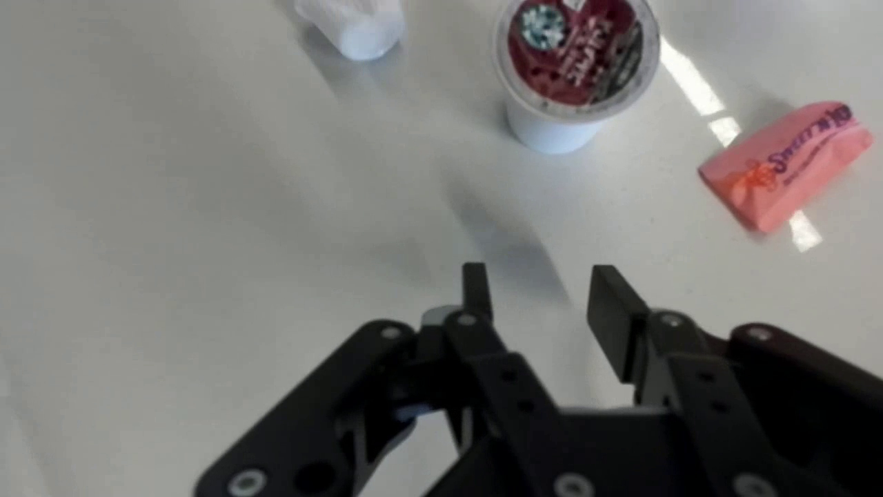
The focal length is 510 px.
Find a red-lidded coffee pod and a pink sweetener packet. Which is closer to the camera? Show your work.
Red-lidded coffee pod: at (575, 69), depth ≈ 15.5 cm
Pink sweetener packet: at (786, 166), depth ≈ 17.9 cm
Depths: 15.5 < 17.9
Closer: red-lidded coffee pod
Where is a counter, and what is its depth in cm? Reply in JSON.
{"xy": [207, 208], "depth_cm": 20.3}
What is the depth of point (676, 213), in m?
0.187
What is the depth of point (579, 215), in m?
0.190
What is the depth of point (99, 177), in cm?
21.0
